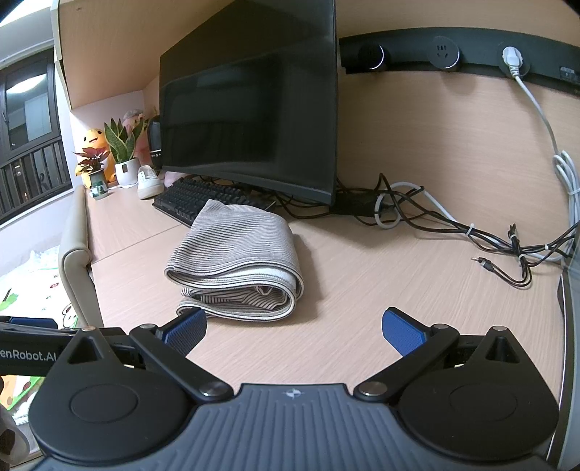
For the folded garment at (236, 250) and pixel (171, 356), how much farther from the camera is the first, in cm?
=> 27.3cm
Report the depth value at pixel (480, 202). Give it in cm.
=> 40.8cm
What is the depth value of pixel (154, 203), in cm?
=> 72.7cm
